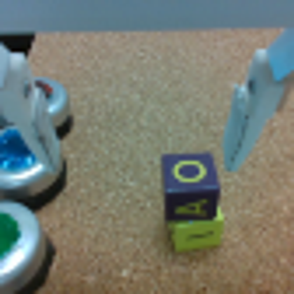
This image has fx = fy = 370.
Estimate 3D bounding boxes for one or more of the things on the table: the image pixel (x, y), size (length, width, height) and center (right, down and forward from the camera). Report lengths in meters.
- yellow-green letter block: [187, 236], [0.040, 0.014, 0.033], [0.036, 0.063, 0.268] m

